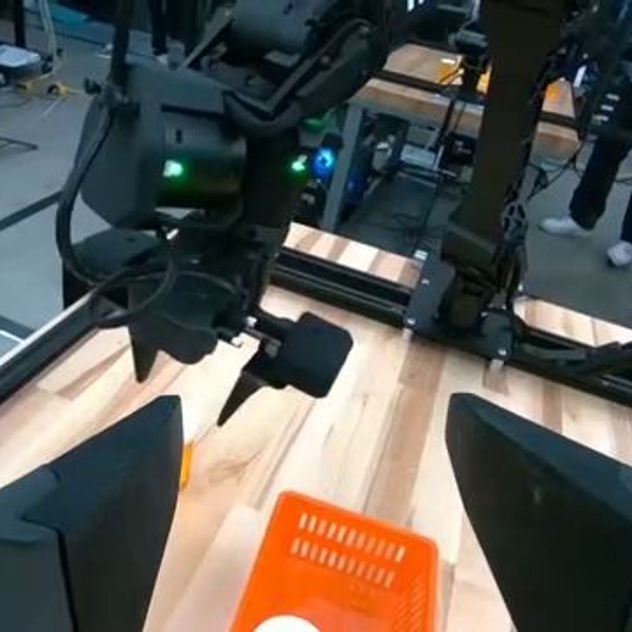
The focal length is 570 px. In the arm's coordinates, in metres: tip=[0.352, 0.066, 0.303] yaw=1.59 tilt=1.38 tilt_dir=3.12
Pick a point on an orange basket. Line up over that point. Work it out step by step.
Orange basket: at (344, 569)
Going straight down, the gripper lands: below the image
Gap right in the image: about 0.093 m
Gap up in the image: about 0.174 m
Image right, in the arm's axes = (cos(yaw), sin(yaw)) = (cos(1.59), sin(1.59)) = (-0.019, 1.000)
Image up, in the arm's axes = (-sin(yaw), cos(yaw)) = (-1.000, -0.019)
Move = gap right * image right + gap up * image up = 0.093 * (-0.019, 1.000) + 0.174 * (-1.000, -0.019) = (-0.176, 0.090) m
Target = tip + move = (0.352, 0.066) + (-0.176, 0.090) = (0.176, 0.156) m
Length of the move = sqrt((-0.176)^2 + 0.090^2) = 0.198 m
Lined up before moving (within 0.02 m)? 0.198 >= 0.02, so no
